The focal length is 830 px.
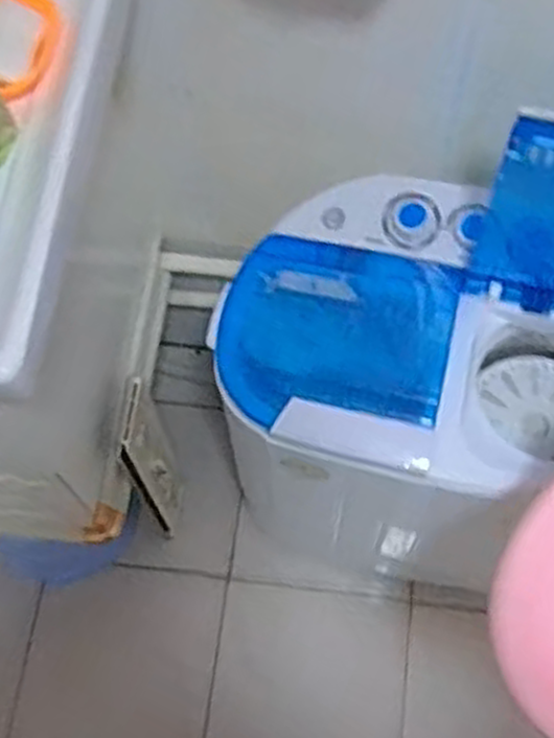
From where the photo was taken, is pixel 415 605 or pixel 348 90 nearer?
pixel 348 90

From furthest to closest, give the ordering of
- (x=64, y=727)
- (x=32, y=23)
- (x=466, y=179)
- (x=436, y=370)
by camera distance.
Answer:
(x=64, y=727) > (x=466, y=179) > (x=436, y=370) > (x=32, y=23)

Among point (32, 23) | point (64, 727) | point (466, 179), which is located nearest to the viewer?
point (32, 23)

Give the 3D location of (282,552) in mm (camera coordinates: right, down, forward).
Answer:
(11, 319, 1408)

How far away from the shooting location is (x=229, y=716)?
1335 millimetres

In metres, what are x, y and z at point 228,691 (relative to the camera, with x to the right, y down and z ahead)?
(-0.081, 0.544, 1.351)

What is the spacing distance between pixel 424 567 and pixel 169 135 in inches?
31.51

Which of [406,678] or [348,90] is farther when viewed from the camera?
[406,678]

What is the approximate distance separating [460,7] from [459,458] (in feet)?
1.512

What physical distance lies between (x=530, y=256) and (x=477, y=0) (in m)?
0.268

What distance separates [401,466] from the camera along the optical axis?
89.8 cm

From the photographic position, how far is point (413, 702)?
4.283 feet

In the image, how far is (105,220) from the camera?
44.47 inches

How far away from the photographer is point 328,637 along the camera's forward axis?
1.377 metres

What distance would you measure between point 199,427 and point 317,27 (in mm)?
687

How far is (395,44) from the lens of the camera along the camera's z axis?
0.925 meters

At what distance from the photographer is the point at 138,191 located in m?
1.122

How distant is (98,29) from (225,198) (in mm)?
399

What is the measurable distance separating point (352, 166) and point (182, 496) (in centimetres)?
63.1

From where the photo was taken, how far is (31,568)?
1.376 meters

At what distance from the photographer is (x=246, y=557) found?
1407mm

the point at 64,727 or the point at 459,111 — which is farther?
the point at 64,727

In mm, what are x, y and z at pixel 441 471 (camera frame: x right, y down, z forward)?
(178, 113, 887)
